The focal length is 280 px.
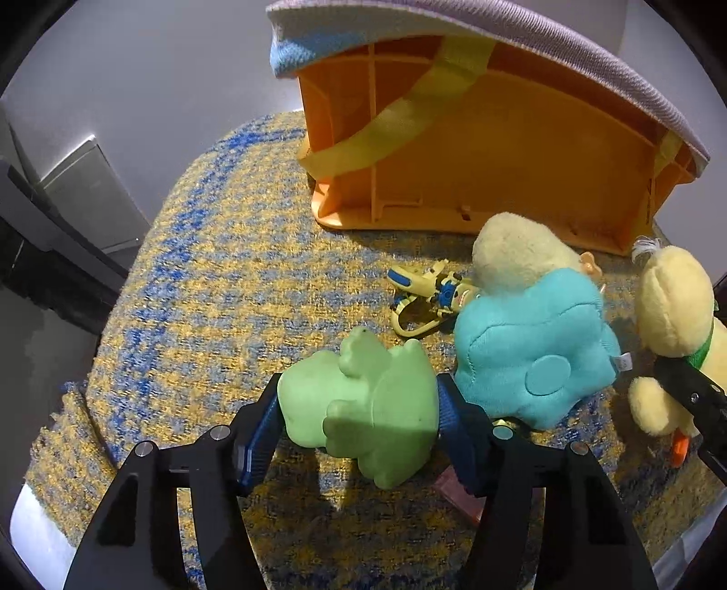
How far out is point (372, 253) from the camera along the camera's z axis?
0.504 ft

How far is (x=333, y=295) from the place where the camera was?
0.464 ft

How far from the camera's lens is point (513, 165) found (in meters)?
0.13

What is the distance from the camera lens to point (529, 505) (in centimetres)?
4.2

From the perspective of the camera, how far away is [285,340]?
0.13 m

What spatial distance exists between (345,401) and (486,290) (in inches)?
3.05

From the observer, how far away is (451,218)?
0.16m

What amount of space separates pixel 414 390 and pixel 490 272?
0.196 feet

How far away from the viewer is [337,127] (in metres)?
0.12

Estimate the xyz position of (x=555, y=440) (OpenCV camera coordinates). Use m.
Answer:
(0.093, 0.067, 0.098)

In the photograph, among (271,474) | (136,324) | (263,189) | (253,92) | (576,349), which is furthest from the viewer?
(253,92)

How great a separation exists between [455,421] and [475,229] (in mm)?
116

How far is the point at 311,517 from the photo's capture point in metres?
0.09

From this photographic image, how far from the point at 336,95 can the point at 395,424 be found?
0.14m

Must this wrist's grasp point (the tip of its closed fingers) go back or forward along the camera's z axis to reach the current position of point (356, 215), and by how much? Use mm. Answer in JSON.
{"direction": "forward", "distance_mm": 30}

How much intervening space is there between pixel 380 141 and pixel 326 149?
0.109 ft

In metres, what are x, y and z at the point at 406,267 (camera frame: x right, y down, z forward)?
(0.024, -0.017, 0.146)

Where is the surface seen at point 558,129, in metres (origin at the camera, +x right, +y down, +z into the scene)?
(0.106, -0.093, 0.101)

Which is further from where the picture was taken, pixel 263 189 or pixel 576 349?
pixel 263 189

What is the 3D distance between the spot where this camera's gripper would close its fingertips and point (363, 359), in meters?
0.04

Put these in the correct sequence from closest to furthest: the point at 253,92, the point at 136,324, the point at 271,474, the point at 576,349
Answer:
the point at 576,349 → the point at 271,474 → the point at 136,324 → the point at 253,92

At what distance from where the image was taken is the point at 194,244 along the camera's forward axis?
0.544 ft

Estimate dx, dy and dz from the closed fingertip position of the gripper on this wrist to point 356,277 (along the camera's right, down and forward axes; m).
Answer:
(-0.003, -0.047, 0.016)

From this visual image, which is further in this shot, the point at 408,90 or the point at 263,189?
the point at 263,189

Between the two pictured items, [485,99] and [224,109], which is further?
[224,109]

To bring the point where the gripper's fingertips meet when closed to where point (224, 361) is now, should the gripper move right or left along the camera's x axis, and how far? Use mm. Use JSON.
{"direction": "left", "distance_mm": 69}

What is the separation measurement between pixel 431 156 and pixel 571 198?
10.2 cm
